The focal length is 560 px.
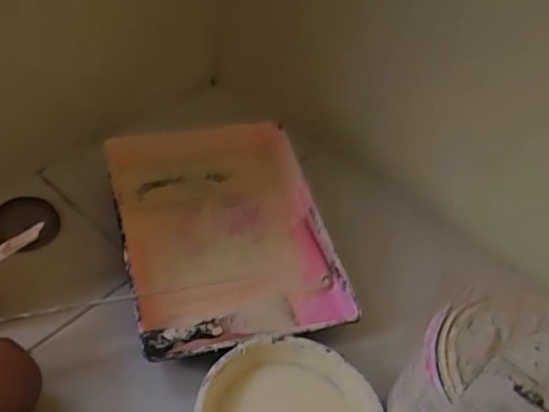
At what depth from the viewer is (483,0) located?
90.3 centimetres

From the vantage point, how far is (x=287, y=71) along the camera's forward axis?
1052 millimetres

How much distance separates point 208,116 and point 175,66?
0.152 metres

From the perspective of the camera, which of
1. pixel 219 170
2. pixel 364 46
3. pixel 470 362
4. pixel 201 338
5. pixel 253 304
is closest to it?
pixel 470 362

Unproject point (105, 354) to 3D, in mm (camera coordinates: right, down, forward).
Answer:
(-205, 180, 650)

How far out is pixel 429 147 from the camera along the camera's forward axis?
3.718 feet

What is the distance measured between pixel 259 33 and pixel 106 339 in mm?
557

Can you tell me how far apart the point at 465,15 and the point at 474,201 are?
0.348 metres

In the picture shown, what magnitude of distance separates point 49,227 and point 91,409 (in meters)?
0.274

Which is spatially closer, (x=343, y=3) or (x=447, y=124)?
(x=343, y=3)

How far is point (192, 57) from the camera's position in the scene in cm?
102.6

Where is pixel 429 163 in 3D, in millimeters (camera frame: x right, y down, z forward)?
(304, -82, 1145)

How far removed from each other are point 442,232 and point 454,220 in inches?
2.18

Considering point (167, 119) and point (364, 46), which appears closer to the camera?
point (364, 46)

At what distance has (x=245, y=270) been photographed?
2.473 ft

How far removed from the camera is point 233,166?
0.908 metres

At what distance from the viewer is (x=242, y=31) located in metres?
0.932

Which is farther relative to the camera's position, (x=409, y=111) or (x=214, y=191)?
(x=409, y=111)

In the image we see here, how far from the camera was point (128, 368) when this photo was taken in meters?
0.643

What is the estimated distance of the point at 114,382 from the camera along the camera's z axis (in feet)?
2.083

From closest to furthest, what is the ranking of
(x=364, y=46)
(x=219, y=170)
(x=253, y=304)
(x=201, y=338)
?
(x=201, y=338) → (x=253, y=304) → (x=219, y=170) → (x=364, y=46)

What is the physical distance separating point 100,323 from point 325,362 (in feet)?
0.902

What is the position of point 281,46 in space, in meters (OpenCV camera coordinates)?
(0.011, -0.274, 0.980)
